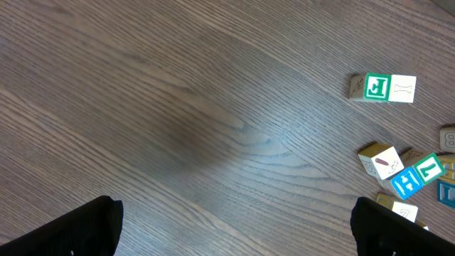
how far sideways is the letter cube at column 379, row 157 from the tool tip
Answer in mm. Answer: right 179 millimetres
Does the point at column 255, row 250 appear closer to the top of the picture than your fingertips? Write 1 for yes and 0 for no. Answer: 0
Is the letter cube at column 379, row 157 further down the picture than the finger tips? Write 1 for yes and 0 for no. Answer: 0
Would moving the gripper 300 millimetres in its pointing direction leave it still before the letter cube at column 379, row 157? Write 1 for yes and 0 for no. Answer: 0
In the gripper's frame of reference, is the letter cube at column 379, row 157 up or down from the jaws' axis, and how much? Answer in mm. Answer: down 77 millimetres
